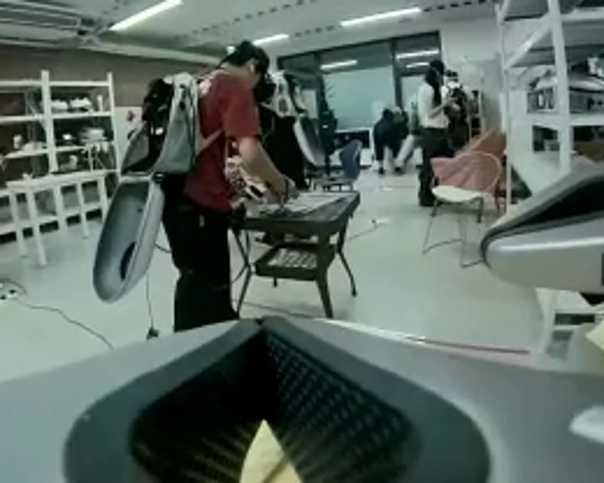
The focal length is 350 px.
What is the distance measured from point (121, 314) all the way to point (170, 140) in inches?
57.69

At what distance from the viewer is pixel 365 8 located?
408.4 cm

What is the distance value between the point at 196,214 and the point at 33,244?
3141 mm

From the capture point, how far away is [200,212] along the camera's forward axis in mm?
1227

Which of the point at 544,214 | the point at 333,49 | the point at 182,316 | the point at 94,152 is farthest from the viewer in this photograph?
the point at 333,49

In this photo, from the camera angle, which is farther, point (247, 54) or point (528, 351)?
point (528, 351)

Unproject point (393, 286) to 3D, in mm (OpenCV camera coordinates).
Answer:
(596, 304, 2341)

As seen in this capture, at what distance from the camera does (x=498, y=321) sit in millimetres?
1851

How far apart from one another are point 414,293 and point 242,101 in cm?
164.1

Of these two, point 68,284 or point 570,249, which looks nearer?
point 570,249

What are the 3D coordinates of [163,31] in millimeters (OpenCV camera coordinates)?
(-2086, -3149, 4374)

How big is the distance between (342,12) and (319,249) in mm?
4070

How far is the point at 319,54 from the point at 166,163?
4.384 m

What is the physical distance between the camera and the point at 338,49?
179.20 inches

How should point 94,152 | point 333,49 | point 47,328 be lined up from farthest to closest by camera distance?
point 333,49, point 94,152, point 47,328

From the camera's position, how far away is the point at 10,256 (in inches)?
110.95

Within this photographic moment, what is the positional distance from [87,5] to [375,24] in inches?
158.04

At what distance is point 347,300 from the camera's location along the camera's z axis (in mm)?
2220

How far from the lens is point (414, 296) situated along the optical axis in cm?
220.9

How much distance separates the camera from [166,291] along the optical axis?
241.6 cm

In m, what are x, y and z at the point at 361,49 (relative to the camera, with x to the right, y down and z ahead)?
(0.913, -2.665, 4.459)

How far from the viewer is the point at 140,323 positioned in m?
2.003

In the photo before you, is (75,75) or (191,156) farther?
(75,75)
